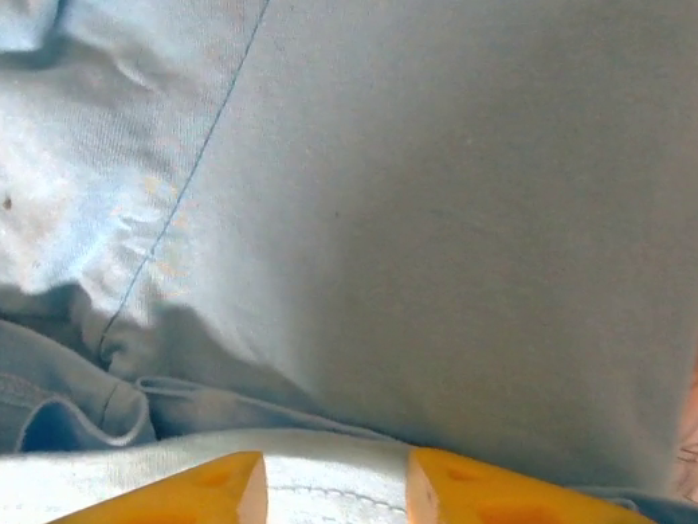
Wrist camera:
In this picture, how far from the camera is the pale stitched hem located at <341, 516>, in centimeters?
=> Maybe 10.5 centimeters.
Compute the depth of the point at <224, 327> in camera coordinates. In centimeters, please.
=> I'd say 11.2 centimeters.
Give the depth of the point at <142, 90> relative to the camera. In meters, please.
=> Around 0.110 meters.
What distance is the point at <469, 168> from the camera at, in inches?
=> About 3.9 inches.
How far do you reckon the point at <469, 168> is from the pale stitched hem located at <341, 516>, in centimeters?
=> The distance is about 7.4 centimeters.
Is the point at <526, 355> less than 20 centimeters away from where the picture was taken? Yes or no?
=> Yes.
